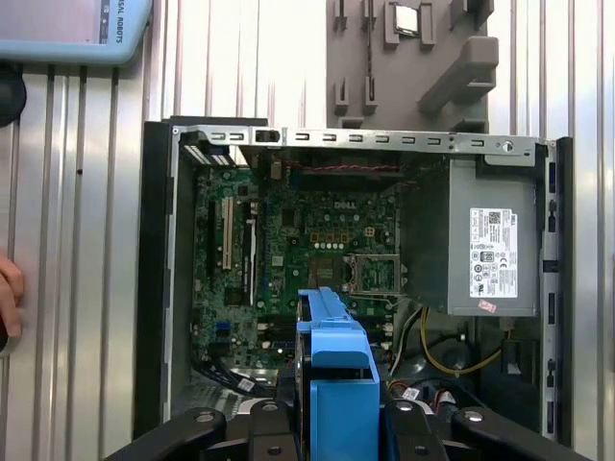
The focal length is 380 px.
the spot at (164, 373) distance from viewpoint: 30.5 cm.
the spot at (49, 400) distance to camera: 46.3 cm.
the spot at (593, 178) camera distance: 49.9 cm.
estimated depth of the spot at (474, 178): 33.2 cm.
greater camera distance (the spot at (261, 175), the spot at (157, 281)): The spot at (261, 175).
